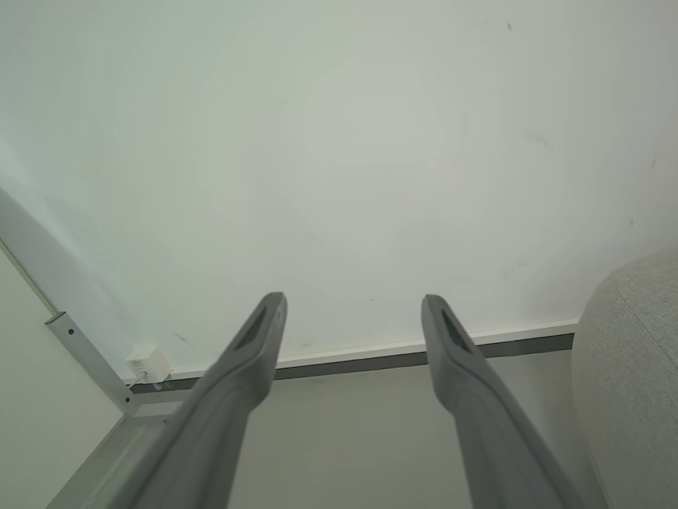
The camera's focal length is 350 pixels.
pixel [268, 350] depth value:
8.8 cm
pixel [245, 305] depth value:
81.9 cm
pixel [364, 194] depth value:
62.9 cm
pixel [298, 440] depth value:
70.9 cm
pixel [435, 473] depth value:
54.3 cm
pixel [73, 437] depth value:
75.0 cm
